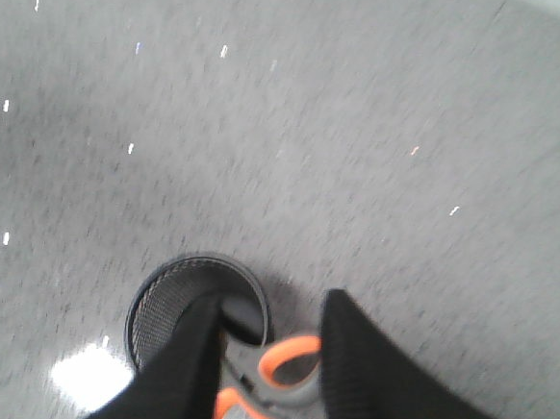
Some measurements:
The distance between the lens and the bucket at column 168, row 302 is 31.6 centimetres.
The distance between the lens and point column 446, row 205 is 40.3 centimetres.
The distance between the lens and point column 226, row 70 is 46.5 centimetres.
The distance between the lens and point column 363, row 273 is 38.6 centimetres.
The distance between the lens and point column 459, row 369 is 35.6 centimetres.
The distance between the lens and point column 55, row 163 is 43.5 centimetres.
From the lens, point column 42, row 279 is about 39.6 centimetres away.
